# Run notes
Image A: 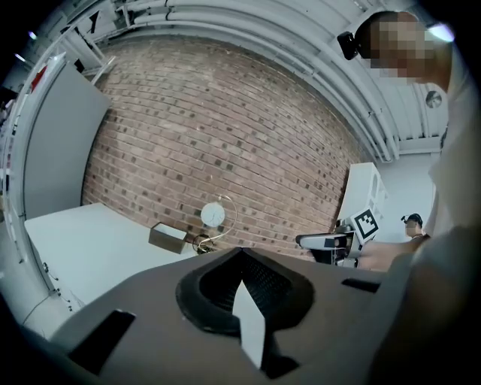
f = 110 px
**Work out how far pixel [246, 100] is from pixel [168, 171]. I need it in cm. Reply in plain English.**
The distance from pixel [246, 100] to pixel [168, 171] is 74.6 centimeters.

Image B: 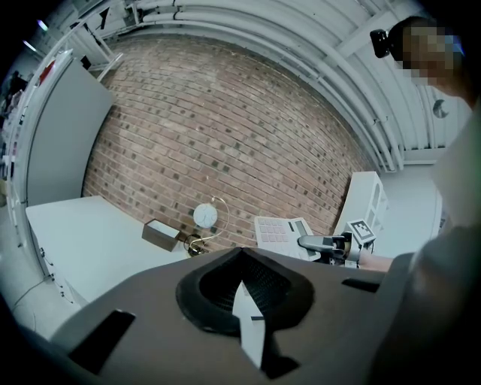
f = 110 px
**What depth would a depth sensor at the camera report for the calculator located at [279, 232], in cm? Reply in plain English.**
The distance from the camera to the calculator located at [279, 232] is 25.2 centimeters.

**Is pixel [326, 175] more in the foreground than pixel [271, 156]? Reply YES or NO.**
NO

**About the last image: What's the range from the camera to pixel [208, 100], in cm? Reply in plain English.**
The distance between the lens and pixel [208, 100] is 66.0 centimeters.

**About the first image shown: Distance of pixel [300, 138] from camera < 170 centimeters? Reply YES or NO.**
YES

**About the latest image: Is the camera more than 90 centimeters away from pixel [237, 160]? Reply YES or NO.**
NO

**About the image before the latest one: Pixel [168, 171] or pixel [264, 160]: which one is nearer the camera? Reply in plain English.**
Between pixel [168, 171] and pixel [264, 160], the one more in the foreground is pixel [168, 171].

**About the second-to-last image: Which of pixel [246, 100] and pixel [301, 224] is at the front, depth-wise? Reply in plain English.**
Looking at pixel [246, 100] and pixel [301, 224], what sits nearer the lens is pixel [246, 100].

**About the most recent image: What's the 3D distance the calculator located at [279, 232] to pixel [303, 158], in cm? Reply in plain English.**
The actual distance between the calculator located at [279, 232] and pixel [303, 158] is close to 81.6 centimeters.

